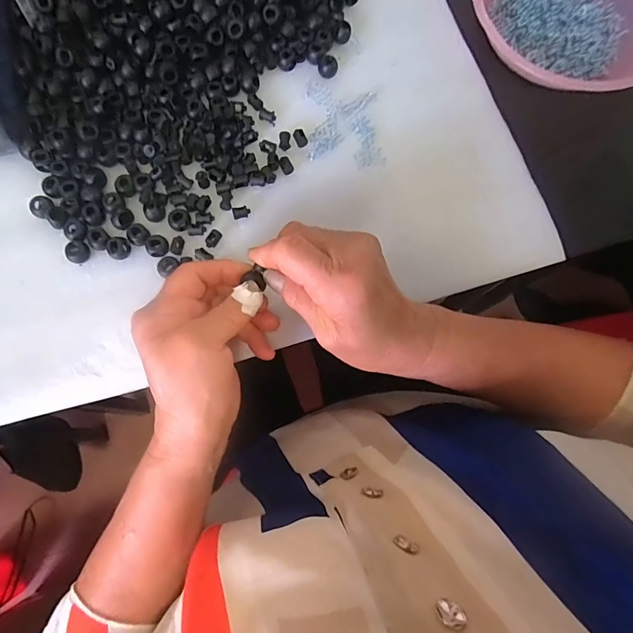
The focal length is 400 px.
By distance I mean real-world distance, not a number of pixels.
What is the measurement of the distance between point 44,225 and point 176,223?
0.345 feet

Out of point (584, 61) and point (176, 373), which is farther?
point (584, 61)

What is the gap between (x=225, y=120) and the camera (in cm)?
34.4

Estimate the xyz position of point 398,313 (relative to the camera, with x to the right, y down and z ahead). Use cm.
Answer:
(5.1, -0.1, 26.0)

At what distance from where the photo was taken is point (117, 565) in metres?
0.243

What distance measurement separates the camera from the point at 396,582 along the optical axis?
0.602 feet

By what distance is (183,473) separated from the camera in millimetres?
243

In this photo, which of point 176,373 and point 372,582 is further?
point 176,373

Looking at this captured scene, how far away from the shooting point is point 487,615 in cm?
16.6

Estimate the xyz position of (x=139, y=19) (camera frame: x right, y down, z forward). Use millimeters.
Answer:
(-150, -248, 339)

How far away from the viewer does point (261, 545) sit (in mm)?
223

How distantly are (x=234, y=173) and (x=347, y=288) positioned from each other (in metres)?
0.173

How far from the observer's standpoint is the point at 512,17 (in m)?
0.410

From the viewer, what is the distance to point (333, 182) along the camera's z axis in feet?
1.150

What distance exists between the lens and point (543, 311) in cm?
106.6

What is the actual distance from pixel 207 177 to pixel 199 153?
0.85 inches

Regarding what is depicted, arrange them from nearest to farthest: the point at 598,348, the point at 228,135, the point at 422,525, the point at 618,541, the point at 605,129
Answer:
the point at 618,541 < the point at 422,525 < the point at 598,348 < the point at 228,135 < the point at 605,129

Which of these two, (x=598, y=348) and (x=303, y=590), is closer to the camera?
(x=303, y=590)

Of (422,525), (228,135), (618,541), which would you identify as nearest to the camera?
(618,541)

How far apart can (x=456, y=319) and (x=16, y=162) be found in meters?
0.368

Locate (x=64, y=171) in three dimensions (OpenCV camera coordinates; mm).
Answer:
(-206, -117, 321)

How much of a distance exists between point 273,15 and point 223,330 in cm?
29.6

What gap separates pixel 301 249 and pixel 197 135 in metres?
0.176
